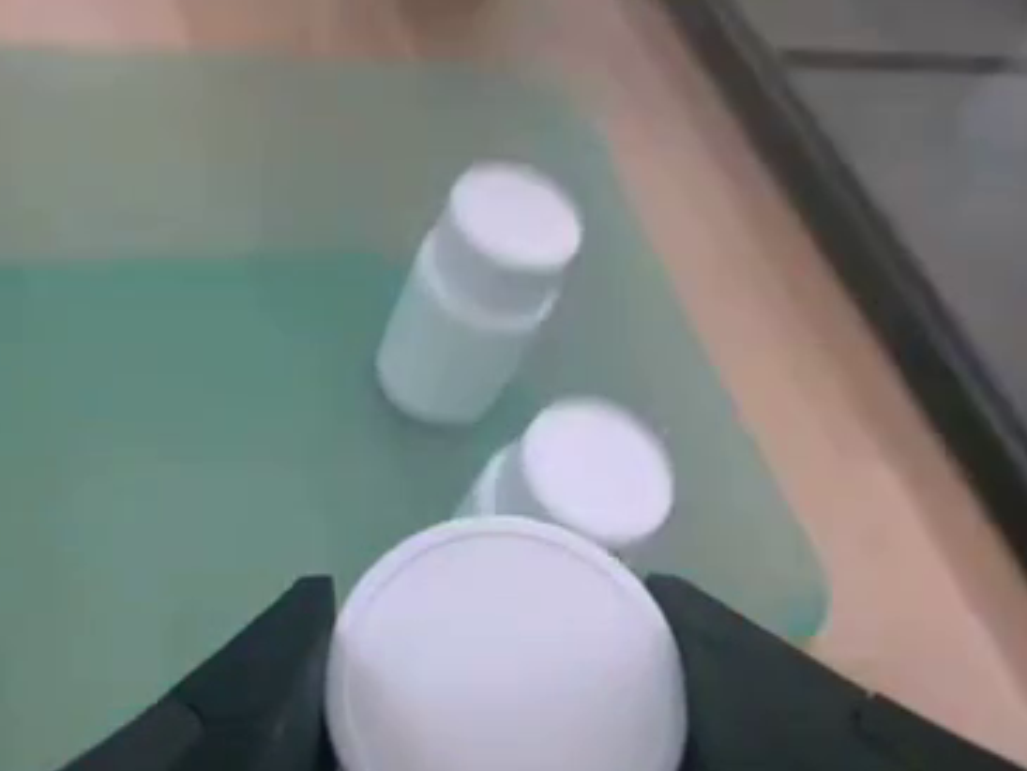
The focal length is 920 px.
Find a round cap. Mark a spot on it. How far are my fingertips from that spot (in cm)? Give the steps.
Where the fingertips would meet: at (470, 648), depth ~ 10.9 cm
Round cap: at (502, 690), depth ~ 8.7 cm
Ahead = object depth - fingertip depth = 8.7 - 10.9 = -2.2 cm
Right of the fingertips ~ 0.1 cm
Down from the fingertips ~ 0.0 cm
Total distance = sqrt(ahead**2 + right**2 + down**2) = sqrt((-2.2)**2 + 0.1**2 + 0.0**2) = 2.2 cm
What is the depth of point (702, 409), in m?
0.24
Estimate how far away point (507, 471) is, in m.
0.20
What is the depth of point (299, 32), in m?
0.36
